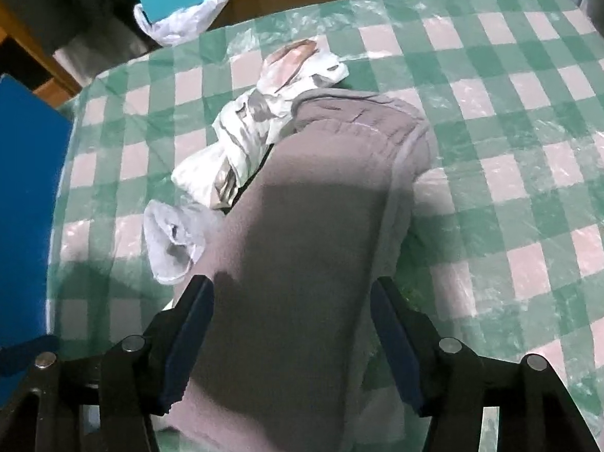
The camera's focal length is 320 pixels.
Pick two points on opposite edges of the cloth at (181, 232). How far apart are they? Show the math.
Real span ≈ 4.9 cm
Endpoints: (178, 283), (184, 205)
Span in the image = √((184 - 178)² + (283 - 205)²) = 78 px
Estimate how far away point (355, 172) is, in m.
0.156
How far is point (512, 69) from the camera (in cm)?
20.5
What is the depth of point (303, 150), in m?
0.161
